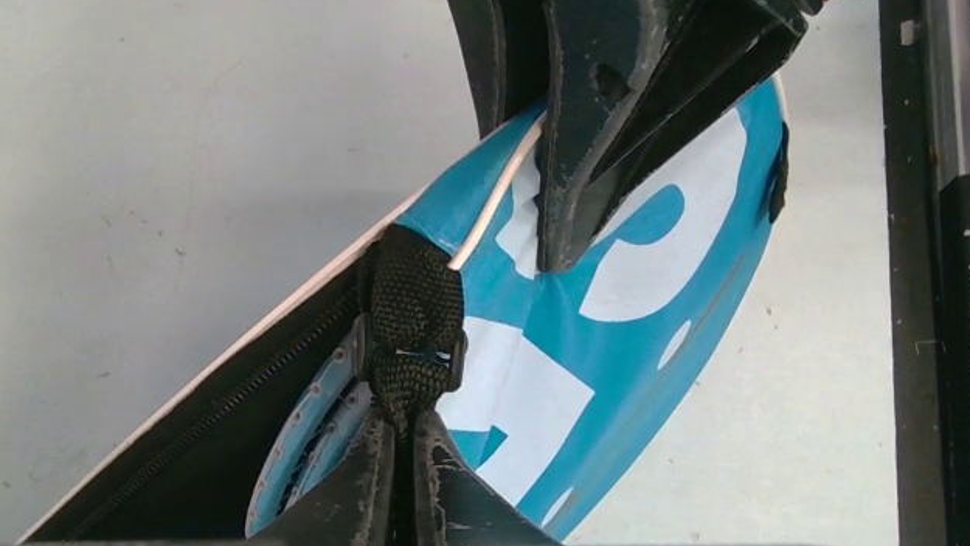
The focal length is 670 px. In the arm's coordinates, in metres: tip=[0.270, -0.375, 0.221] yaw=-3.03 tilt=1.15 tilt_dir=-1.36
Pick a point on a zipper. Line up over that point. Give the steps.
Zipper: at (343, 309)
Spot straight below the gripper: (499, 478)
Offset right in the picture ≈ -0.012 m
Offset up in the picture ≈ 0.025 m
Picture right, in the arm's axes = (cos(yaw), sin(yaw)) = (cos(-3.03), sin(-3.03)) = (-0.994, -0.111)
Picture up, in the arm's axes = (-sin(yaw), cos(yaw)) = (0.111, -0.994)
Move = offset right · picture right + offset up · picture up = -0.012 · (-0.994, -0.111) + 0.025 · (0.111, -0.994) = (0.015, -0.024) m
New position = tip + move = (0.270, -0.375) + (0.015, -0.024) = (0.285, -0.399) m
Distance to move = √(0.015² + (-0.024)²) = 0.028 m
Lined up before moving (within 0.02 m)? 0.028 ≥ 0.02, so no
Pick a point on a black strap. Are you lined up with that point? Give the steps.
Black strap: at (412, 293)
Spot straight below the gripper: (499, 478)
Offset right in the picture ≈ 0.005 m (measured in the arm's xy plane; from this camera angle, the point appears left of the landing spot)
Offset up in the picture ≈ 0.025 m
Picture right, in the arm's axes = (cos(yaw), sin(yaw)) = (cos(-3.03), sin(-3.03)) = (-0.994, -0.111)
Picture up, in the arm's axes = (-sin(yaw), cos(yaw)) = (0.111, -0.994)
Move = offset right · picture right + offset up · picture up = 0.005 · (-0.994, -0.111) + 0.025 · (0.111, -0.994) = (-0.002, -0.025) m
New position = tip + move = (0.270, -0.375) + (-0.002, -0.025) = (0.268, -0.400) m
Distance to move = √((-0.002)² + (-0.025)²) = 0.025 m
Lined up (within 0.02 m)? 0.025 ≥ 0.02, so no
